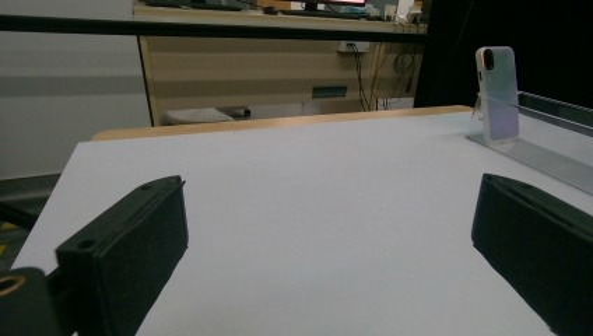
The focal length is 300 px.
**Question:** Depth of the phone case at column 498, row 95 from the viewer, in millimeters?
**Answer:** approximately 464 millimeters

